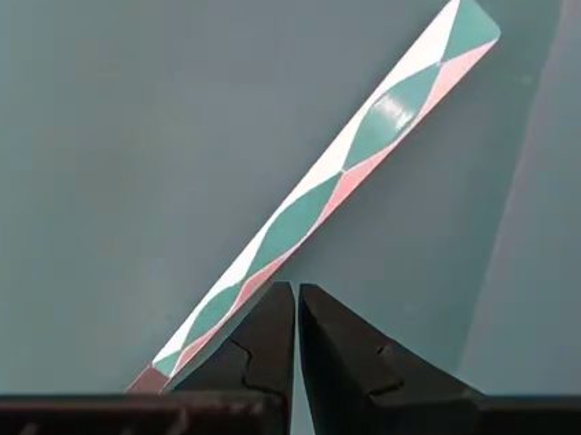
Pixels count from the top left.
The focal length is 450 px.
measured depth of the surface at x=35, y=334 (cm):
11.3
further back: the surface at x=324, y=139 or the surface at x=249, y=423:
surface at x=324, y=139
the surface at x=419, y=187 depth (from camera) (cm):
12.0
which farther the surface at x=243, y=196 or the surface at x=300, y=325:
surface at x=243, y=196
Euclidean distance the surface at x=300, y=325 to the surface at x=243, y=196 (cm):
3.9
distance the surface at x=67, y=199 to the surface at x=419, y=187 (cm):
9.2
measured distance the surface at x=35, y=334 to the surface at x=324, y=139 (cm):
9.3
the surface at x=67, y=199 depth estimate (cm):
11.0
